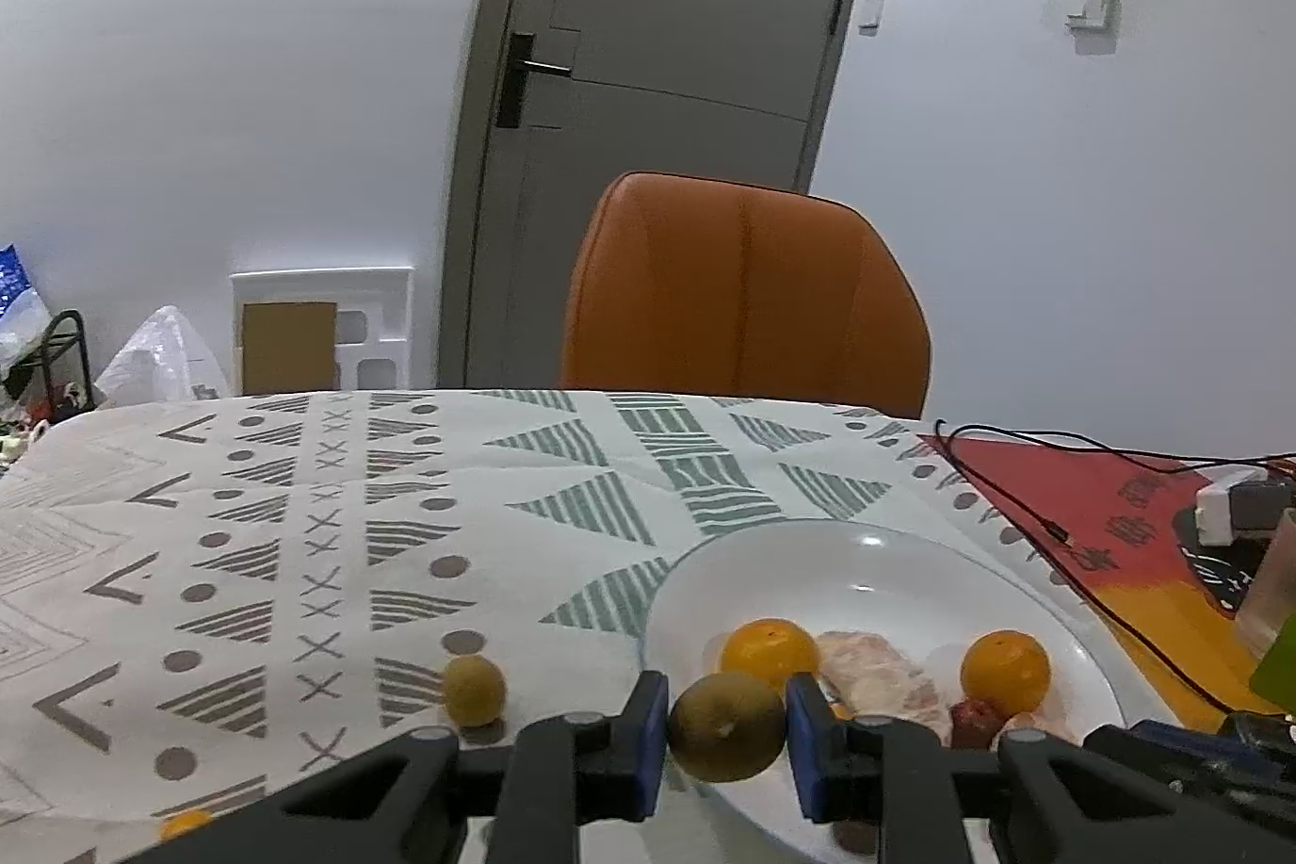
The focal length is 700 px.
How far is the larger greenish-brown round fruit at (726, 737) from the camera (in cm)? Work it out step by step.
Real size: about 2.1 cm
Edges: (726, 671), (726, 782)
Size in the image = 782 - 671 = 111 px
Distance from the camera = focal length * real size / size in the image = 700 * 2.1 / 111 = 13.2 cm
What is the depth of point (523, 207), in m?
1.482
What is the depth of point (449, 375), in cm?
162.8
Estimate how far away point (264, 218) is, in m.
1.244
